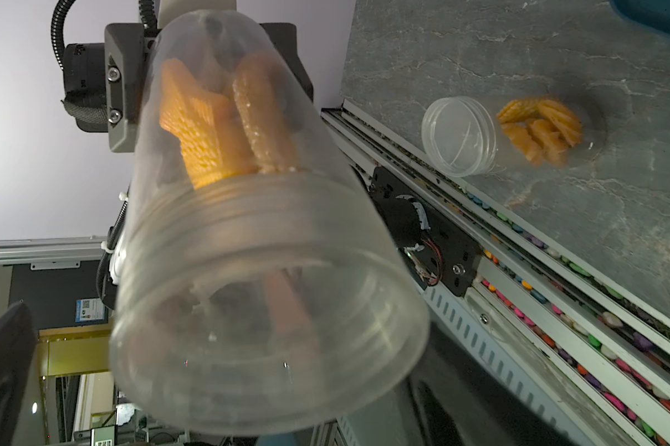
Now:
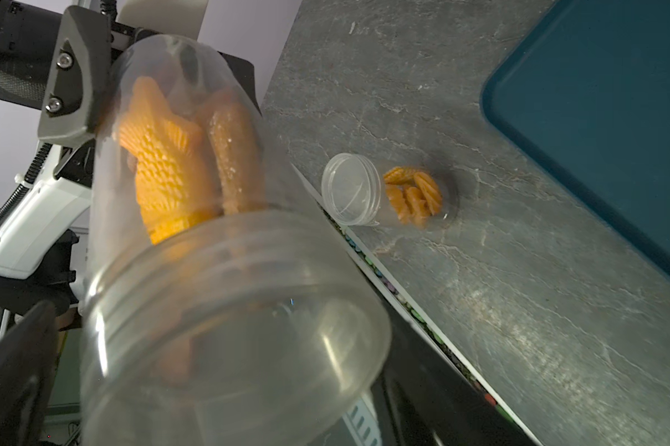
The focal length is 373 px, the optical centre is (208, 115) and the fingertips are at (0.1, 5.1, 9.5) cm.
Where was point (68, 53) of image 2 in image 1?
[114, 67]
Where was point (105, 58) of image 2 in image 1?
[138, 56]
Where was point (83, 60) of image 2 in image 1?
[121, 65]
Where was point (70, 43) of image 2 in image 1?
[112, 56]
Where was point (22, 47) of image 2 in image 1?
[92, 82]
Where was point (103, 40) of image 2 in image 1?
[136, 43]
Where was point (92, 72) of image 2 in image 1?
[125, 71]
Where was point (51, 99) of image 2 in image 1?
[112, 112]
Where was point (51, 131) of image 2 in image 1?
[115, 140]
